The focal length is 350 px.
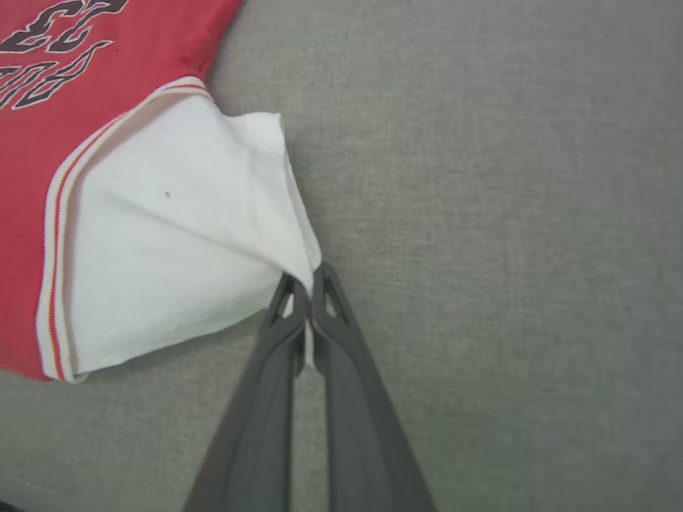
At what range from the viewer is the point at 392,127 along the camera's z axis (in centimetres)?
17.5

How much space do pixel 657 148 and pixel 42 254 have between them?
0.287m

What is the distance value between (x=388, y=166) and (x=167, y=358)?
0.133 meters

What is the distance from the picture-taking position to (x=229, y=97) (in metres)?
0.189

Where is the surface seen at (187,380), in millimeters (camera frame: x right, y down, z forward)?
(-65, 53, 141)

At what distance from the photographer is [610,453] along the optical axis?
0.127 metres

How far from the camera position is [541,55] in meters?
0.189

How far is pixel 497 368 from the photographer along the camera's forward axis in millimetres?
136

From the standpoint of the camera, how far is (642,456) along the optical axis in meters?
0.126

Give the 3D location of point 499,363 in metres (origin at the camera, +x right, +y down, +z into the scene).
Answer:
(0.059, 0.040, 0.136)

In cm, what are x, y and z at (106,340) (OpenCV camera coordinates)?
(-9.6, 3.5, 13.2)

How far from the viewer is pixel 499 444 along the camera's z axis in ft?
0.423

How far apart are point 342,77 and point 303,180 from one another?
0.067 metres

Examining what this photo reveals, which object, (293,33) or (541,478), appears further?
(293,33)

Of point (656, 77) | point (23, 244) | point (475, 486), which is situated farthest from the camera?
point (656, 77)

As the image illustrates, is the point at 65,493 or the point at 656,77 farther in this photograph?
the point at 656,77

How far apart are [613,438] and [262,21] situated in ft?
0.893

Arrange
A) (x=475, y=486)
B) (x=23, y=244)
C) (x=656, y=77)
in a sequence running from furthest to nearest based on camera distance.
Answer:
(x=656, y=77), (x=23, y=244), (x=475, y=486)

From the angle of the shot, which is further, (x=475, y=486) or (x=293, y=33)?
(x=293, y=33)

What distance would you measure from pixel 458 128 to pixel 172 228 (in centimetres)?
13.9

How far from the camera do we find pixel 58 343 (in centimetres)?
13.1

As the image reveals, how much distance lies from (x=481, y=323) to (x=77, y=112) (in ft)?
0.756

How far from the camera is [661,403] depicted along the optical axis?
13.1 cm
